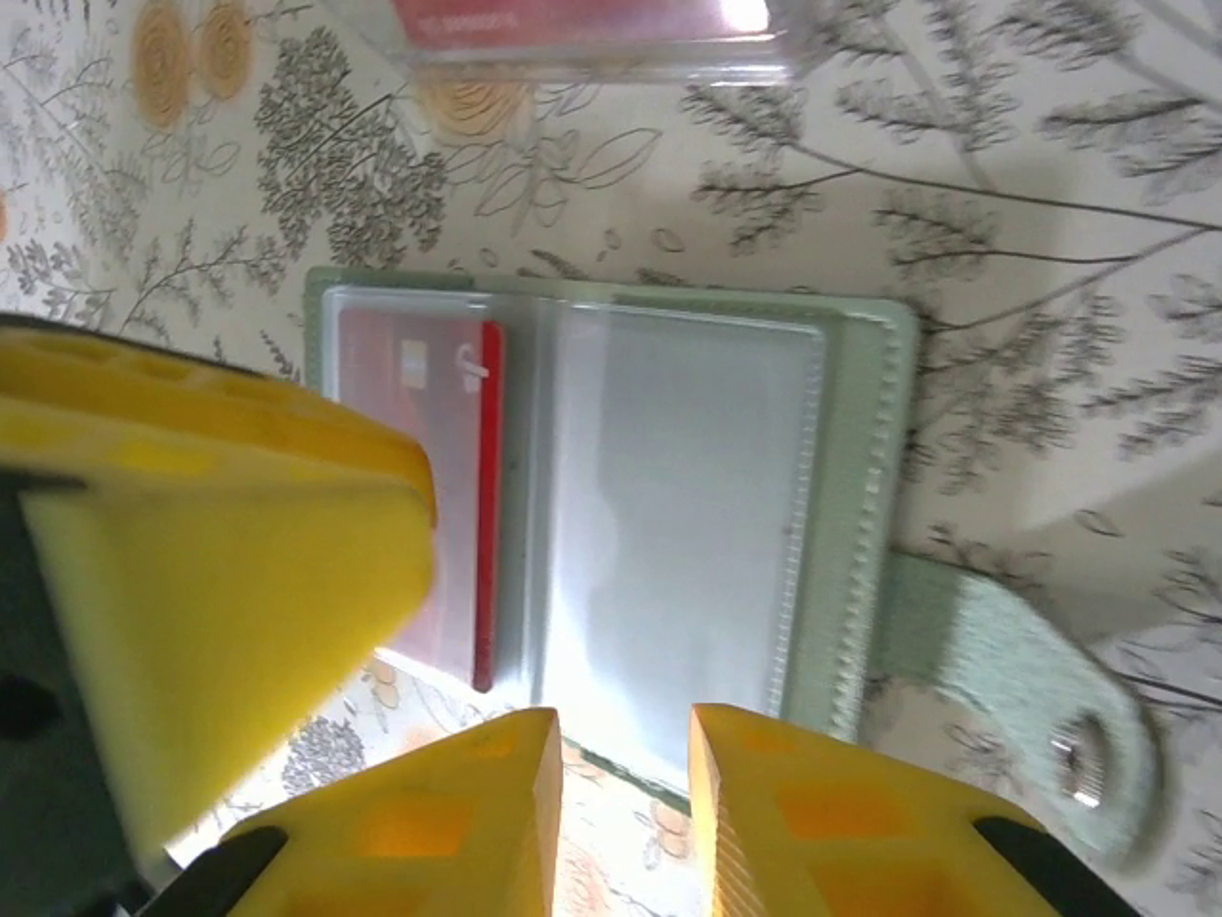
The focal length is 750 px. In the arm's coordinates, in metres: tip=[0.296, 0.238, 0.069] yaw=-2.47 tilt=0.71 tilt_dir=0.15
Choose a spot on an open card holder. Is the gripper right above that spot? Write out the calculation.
Open card holder: at (680, 509)
Spot straight below the gripper: (786, 632)
Offset right in the image ≈ -0.021 m
Offset up in the image ≈ 0.020 m
Image right, in the arm's axes = (cos(yaw), sin(yaw)) = (cos(-2.47), sin(-2.47)) = (-0.783, -0.622)
Image up, in the arm's axes = (-sin(yaw), cos(yaw)) = (0.622, -0.783)
Move = offset right * image right + offset up * image up = -0.021 * (-0.783, -0.622) + 0.020 * (0.622, -0.783) = (0.029, -0.003) m
Target = tip + move = (0.296, 0.238) + (0.029, -0.003) = (0.325, 0.235) m
Length of the move = sqrt(0.029^2 + (-0.003)^2) = 0.029 m
Lined up (within 0.02 m)? 0.029 >= 0.02, so no
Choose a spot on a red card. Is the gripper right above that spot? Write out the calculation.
Red card: at (453, 501)
Spot straight below the gripper: (786, 632)
Offset right in the image ≈ -0.078 m
Offset up in the image ≈ 0.018 m
Image right, in the arm's axes = (cos(yaw), sin(yaw)) = (cos(-2.47), sin(-2.47)) = (-0.783, -0.622)
Image up, in the arm's axes = (-sin(yaw), cos(yaw)) = (0.622, -0.783)
Move = offset right * image right + offset up * image up = -0.078 * (-0.783, -0.622) + 0.018 * (0.622, -0.783) = (0.072, 0.034) m
Target = tip + move = (0.296, 0.238) + (0.072, 0.034) = (0.368, 0.272) m
Length of the move = sqrt(0.072^2 + 0.034^2) = 0.080 m
Lined up (within 0.02 m)? 0.080 >= 0.02, so no
